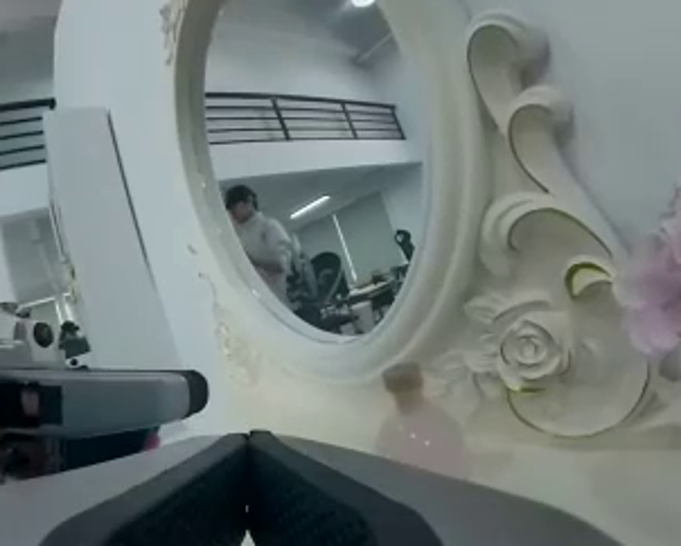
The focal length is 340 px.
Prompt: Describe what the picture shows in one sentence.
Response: Dark gripper fingers point toward a cream surface with a decorated oval mirror, a pinkish bottle and a pink flower, and the mirror reflects a person, office chairs and a railed upper level.

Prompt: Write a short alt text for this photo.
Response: A gripper in front of an ornate cream oval mirror that reflects a person in an office.

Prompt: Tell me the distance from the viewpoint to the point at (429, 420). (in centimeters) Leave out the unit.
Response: 26.9

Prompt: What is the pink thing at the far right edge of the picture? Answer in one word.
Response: Flower

